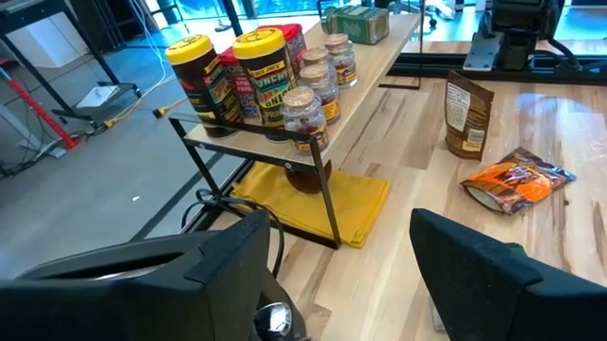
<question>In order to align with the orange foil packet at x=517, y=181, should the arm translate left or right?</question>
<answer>Right</answer>
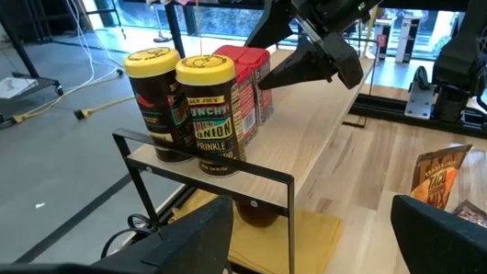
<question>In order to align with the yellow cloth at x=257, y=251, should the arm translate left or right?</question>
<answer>Left</answer>
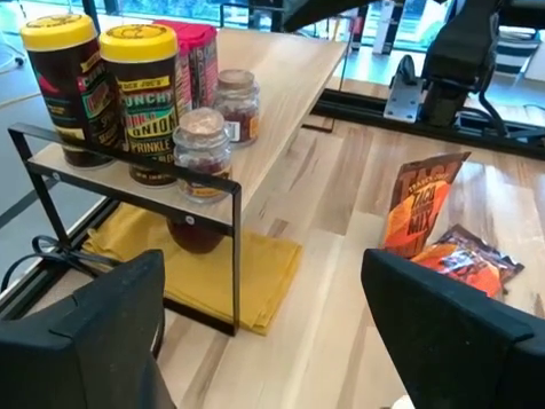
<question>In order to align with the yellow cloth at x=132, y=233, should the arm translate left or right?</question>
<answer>Left</answer>
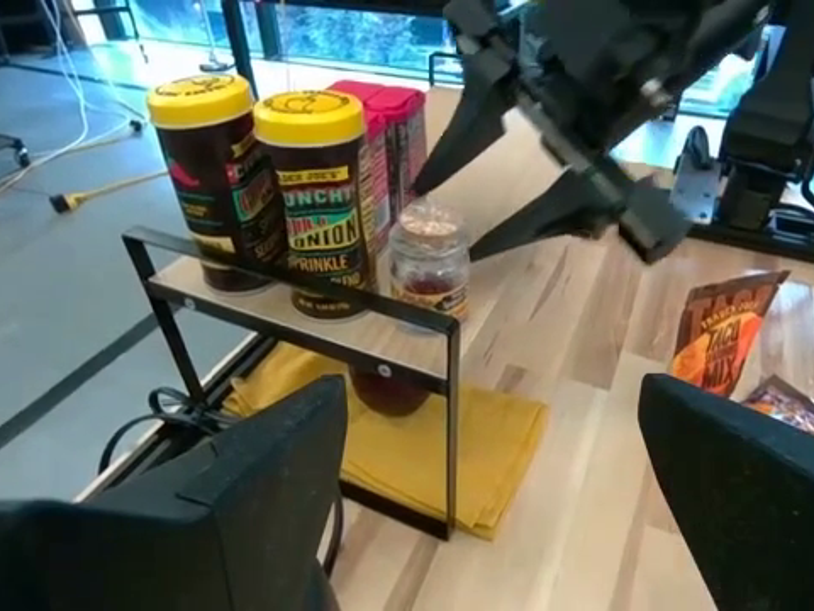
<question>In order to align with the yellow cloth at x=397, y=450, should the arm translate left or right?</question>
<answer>Left</answer>
